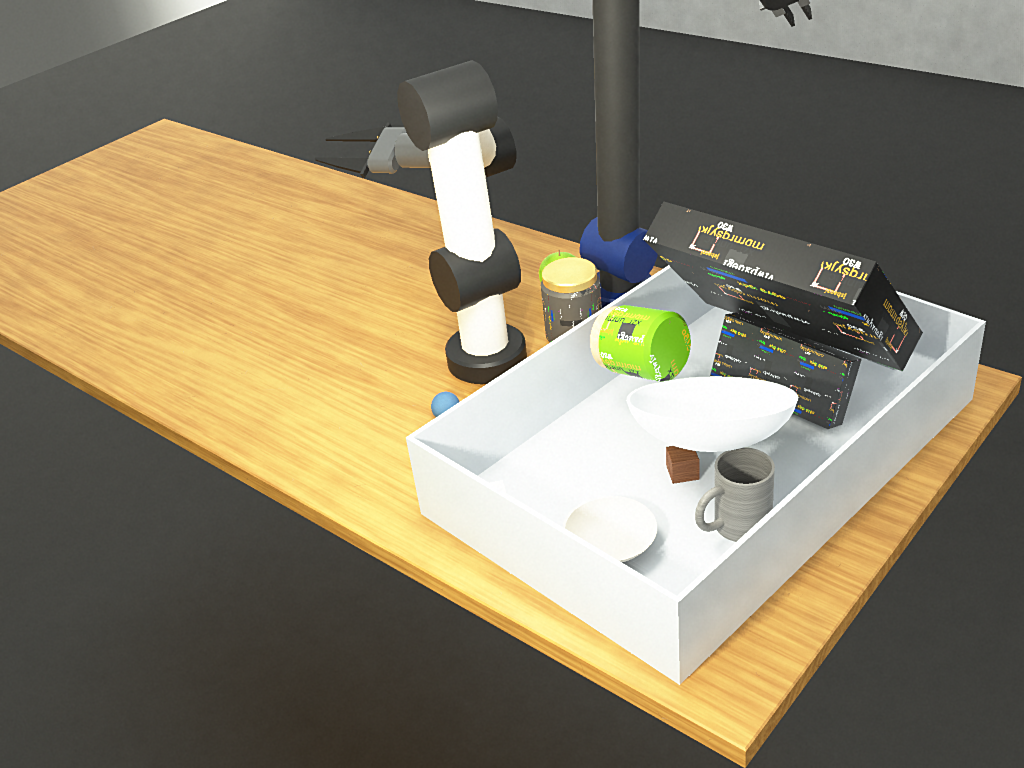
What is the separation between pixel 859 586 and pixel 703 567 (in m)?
0.167

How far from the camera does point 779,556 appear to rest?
1192 mm

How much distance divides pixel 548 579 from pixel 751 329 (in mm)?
459

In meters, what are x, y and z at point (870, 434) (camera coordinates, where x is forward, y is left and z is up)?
(1.248, -0.398, -0.056)

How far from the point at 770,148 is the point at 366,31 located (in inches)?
89.75

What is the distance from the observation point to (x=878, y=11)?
13.769 feet

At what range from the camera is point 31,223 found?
2.167 metres

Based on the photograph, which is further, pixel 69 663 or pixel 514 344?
pixel 69 663

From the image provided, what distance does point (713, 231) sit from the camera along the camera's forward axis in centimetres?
134.4

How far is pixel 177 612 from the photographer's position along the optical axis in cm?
232.6

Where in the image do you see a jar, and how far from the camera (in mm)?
(641, 342), 1354 mm

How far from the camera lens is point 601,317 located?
142.0 cm

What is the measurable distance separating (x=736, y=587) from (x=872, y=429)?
0.254m

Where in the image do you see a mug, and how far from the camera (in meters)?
(738, 498), 1.241 meters

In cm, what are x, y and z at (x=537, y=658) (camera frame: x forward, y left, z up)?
(213.1, -4.8, -52.0)

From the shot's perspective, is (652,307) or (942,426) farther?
(652,307)

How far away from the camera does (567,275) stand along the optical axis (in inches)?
62.39

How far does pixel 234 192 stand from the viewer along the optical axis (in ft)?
7.174
